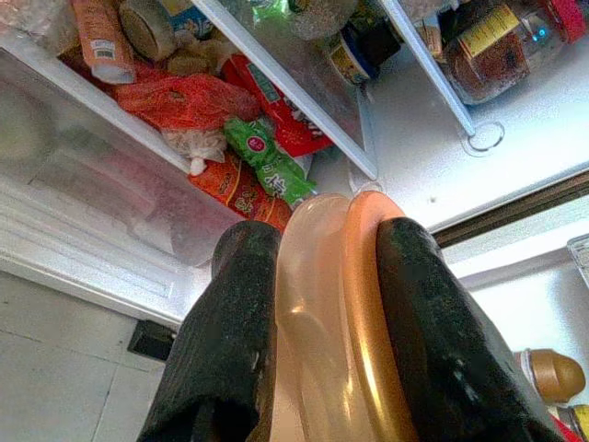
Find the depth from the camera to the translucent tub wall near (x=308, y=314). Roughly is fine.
approximately 74 millimetres
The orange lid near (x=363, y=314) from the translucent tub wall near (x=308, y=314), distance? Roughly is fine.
approximately 11 millimetres
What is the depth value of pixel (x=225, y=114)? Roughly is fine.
approximately 507 millimetres
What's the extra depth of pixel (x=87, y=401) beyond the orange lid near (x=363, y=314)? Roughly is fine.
approximately 577 millimetres
